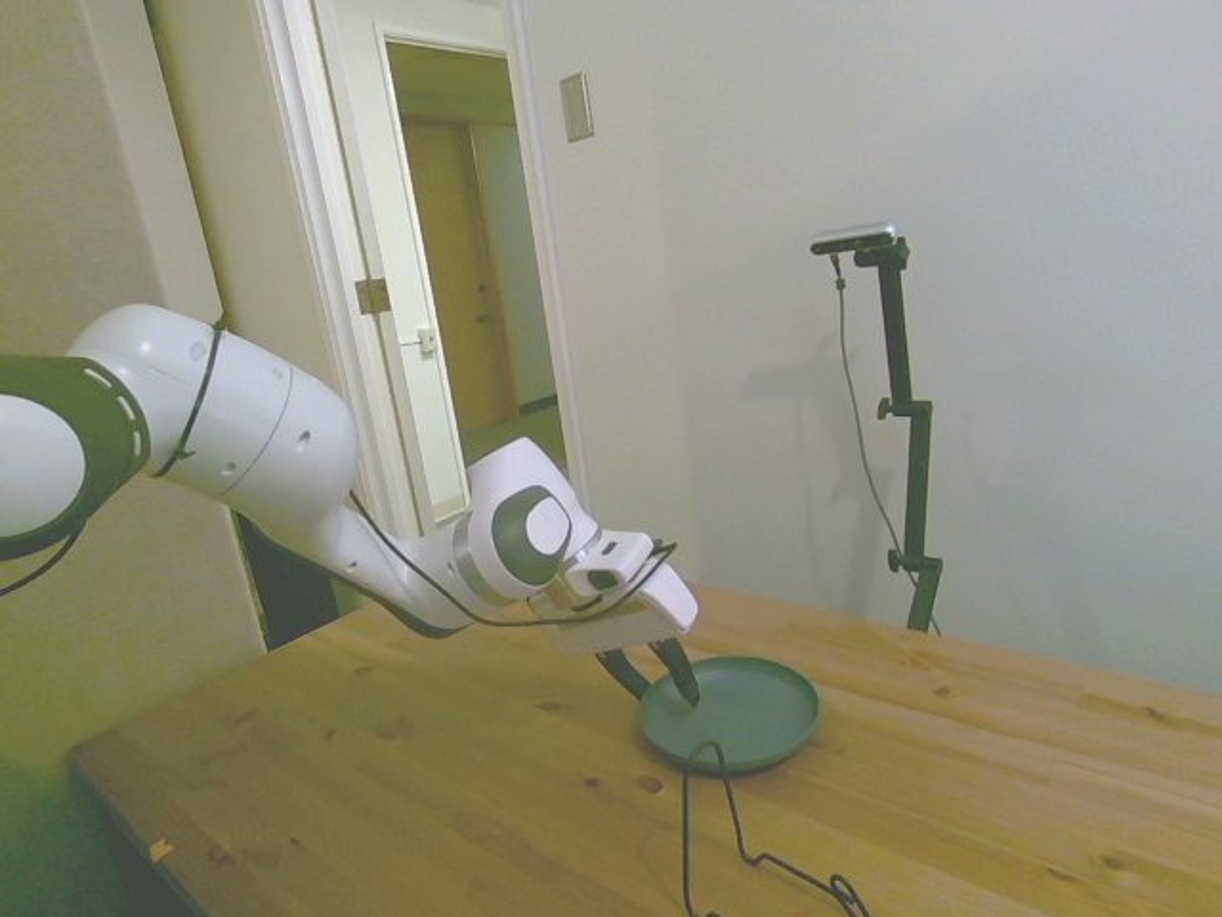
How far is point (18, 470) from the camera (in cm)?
35.3
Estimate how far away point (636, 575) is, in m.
0.743
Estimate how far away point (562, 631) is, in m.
0.845
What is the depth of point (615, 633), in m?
0.797
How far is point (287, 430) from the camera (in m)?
0.502
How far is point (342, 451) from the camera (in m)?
0.535
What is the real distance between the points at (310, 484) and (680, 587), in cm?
37.8
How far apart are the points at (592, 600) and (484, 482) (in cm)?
17.2
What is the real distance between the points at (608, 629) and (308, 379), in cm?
41.6
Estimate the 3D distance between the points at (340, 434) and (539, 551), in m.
0.210
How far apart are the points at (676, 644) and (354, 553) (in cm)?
34.6
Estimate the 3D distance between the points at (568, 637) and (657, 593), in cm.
16.2
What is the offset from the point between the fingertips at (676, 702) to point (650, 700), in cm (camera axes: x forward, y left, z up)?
1.6, 2.9, -0.3
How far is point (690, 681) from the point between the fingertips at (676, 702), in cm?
5.0
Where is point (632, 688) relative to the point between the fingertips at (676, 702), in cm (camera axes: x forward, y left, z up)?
0.8, 4.9, 1.3
